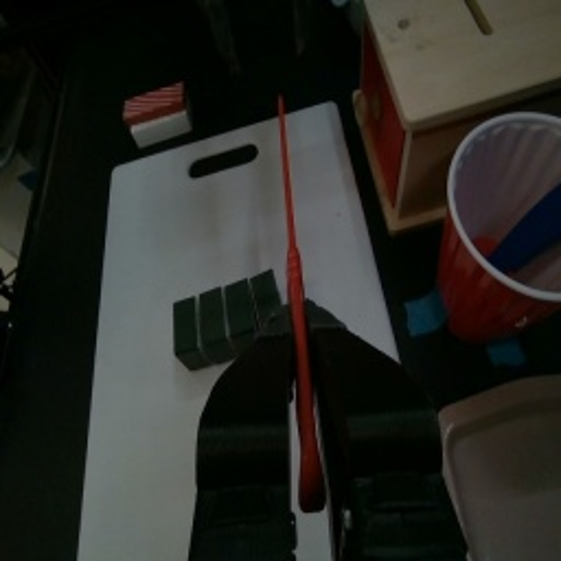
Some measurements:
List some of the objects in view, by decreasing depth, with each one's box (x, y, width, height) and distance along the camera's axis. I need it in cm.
1. red and white box: [123, 83, 70, 64], 41.4 cm
2. white cutting board: [79, 103, 318, 458], 37.2 cm
3. dark green block: [173, 298, 37, 72], 29.1 cm
4. dark green block: [224, 280, 32, 75], 28.4 cm
5. dark green block: [250, 270, 30, 57], 28.4 cm
6. dark green block: [199, 287, 35, 77], 27.9 cm
7. wooden box: [355, 0, 206, 232], 25.0 cm
8. red cup: [438, 114, 123, 228], 24.0 cm
9. blue utensil: [486, 184, 75, 90], 22.1 cm

